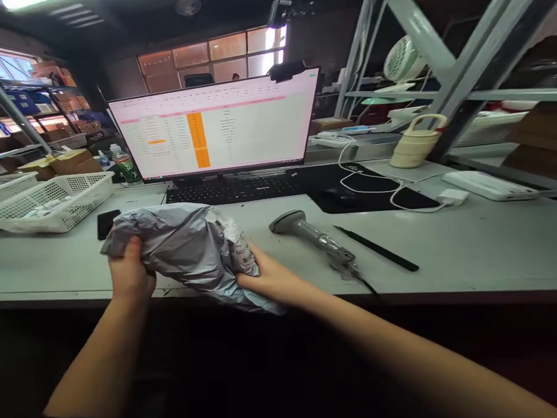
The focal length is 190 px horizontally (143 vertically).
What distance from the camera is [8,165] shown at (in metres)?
0.679

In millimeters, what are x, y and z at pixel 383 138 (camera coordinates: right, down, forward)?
(422, -416, 1106)

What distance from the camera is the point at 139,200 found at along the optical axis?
0.599 m

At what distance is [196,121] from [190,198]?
0.303 meters

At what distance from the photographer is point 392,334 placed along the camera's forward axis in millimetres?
285

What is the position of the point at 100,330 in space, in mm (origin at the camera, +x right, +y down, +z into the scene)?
(-220, 215, 194)

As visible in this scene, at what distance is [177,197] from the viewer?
0.591 meters

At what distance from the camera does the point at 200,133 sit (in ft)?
1.742

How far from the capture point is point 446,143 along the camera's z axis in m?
0.941

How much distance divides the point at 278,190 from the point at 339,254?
0.326m

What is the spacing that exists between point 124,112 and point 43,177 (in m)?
0.662

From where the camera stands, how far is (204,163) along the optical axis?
59.8 cm

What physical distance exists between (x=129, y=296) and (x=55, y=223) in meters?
0.486

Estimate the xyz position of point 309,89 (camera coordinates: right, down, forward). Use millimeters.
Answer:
(72, -404, 564)

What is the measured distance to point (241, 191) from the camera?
2.120 feet

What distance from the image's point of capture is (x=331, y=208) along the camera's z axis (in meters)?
0.616

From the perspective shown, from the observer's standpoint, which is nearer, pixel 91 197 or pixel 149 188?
pixel 91 197

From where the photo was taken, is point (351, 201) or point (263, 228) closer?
point (263, 228)

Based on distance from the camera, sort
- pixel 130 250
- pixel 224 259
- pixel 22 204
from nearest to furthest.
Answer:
pixel 130 250 → pixel 224 259 → pixel 22 204

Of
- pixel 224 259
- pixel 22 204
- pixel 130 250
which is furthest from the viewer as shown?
pixel 22 204

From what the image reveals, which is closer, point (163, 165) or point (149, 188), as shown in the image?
point (163, 165)

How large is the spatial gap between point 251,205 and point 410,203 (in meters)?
0.386

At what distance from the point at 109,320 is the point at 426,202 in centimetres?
76.1
